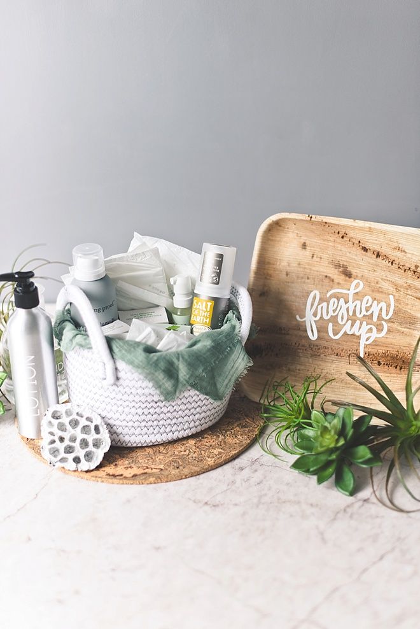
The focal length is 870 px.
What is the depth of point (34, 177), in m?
1.164
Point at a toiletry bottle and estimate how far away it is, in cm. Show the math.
Location: (212, 288)
Endpoints: (203, 331), (221, 245)
Span in the image = √((221 − 203)² + (331 − 245)²) = 88 px
Real span ≈ 10.2 cm
Distance = focal length × real span / span in the image = 870 × 10.2 / 88 = 100.8 cm
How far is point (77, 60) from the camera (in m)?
1.102
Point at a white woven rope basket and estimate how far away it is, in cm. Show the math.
Location: (135, 390)
Endpoints: (64, 358), (221, 415)
Span in the image = √((221 − 64)² + (415 − 358)²) = 167 px
Real span ≈ 18.3 cm
Distance = focal length × real span / span in the image = 870 × 18.3 / 167 = 95.3 cm
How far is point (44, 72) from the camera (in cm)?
110.9
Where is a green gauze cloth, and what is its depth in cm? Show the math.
Location: (176, 365)
Endpoints: (58, 340), (247, 369)
Span in the image = √((247 − 58)² + (369 − 340)²) = 191 px
Real span ≈ 20.7 cm
Distance = focal length × real span / span in the image = 870 × 20.7 / 191 = 94.3 cm
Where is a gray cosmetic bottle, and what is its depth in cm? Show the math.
Location: (93, 283)
Endpoints: (84, 244), (104, 325)
Span in the image = √((104 − 84)² + (325 − 244)²) = 83 px
Real span ≈ 9.3 cm
Distance = focal length × real span / span in the image = 870 × 9.3 / 83 = 97.5 cm
